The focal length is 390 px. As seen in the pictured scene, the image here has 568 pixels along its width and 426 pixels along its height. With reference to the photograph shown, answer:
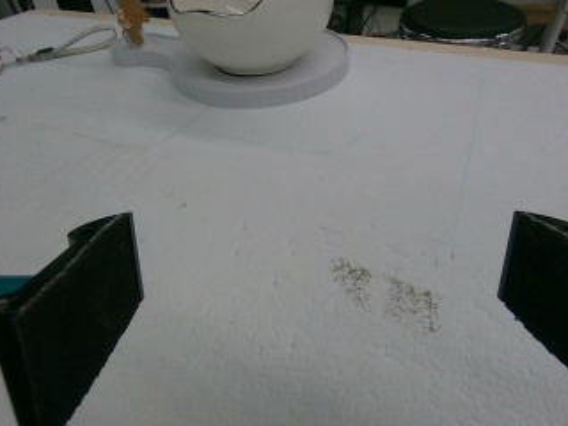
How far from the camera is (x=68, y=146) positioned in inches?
11.26

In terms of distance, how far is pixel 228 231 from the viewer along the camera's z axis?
0.210 metres

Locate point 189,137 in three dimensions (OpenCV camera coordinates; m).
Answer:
(-0.070, -0.056, 0.285)

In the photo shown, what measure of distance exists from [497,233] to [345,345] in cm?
10.3

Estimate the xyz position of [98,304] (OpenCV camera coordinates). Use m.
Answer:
(-0.035, 0.017, 0.072)

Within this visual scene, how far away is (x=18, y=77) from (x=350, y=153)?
0.364m

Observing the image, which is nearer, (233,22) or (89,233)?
(89,233)

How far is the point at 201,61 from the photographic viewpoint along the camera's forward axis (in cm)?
35.5

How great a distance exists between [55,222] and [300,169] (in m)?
0.151

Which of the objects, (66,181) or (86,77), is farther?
(86,77)

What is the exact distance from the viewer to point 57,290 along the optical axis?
0.061 meters

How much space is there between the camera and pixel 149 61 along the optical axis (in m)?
0.389

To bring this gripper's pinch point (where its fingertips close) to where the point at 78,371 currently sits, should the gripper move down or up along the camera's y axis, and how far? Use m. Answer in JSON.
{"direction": "down", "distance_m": 0.021}

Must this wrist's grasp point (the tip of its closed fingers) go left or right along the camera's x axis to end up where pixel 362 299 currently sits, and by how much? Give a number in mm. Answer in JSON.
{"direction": "right", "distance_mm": 28}

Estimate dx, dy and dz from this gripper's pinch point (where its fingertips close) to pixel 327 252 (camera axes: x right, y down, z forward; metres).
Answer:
(0.015, 0.014, 0.083)

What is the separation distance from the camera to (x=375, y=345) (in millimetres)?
158

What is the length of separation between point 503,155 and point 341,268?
0.462ft

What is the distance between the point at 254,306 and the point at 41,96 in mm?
320

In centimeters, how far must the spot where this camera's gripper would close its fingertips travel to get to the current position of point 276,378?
7.0

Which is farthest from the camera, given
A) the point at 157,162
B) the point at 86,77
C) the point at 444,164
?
the point at 86,77

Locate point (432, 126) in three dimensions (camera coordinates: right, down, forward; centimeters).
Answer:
(10.5, -6.1, 27.5)

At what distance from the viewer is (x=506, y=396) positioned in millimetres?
141

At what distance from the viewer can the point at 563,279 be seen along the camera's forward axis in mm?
76

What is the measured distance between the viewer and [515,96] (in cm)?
30.0

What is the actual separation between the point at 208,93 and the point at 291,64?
0.256 ft

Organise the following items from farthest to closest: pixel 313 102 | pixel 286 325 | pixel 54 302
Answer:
pixel 313 102
pixel 286 325
pixel 54 302
